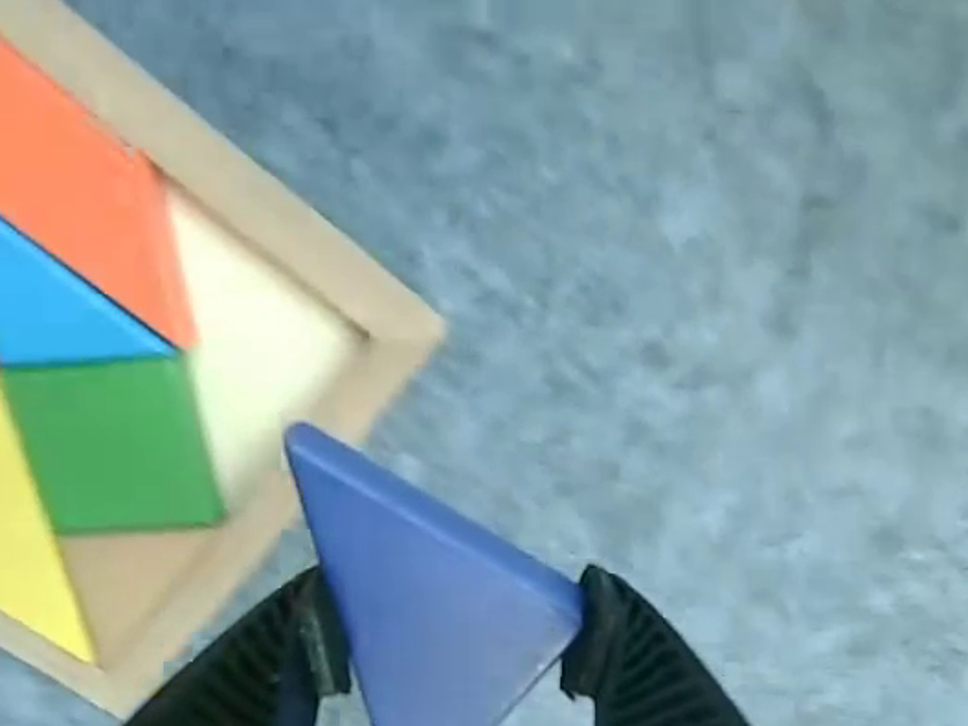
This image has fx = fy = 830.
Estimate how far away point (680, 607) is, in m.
0.19
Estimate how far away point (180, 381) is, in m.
0.16
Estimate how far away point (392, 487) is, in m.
0.12
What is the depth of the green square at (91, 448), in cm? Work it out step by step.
Real size ≈ 3.5 cm
Opposite edges: (26, 453), (204, 440)
Apparent size = √((204 − 26)² + (453 − 440)²) = 178 px
Distance from the camera = focal length × real size / apparent size = 830 × 3.5 / 178 = 16.3 cm
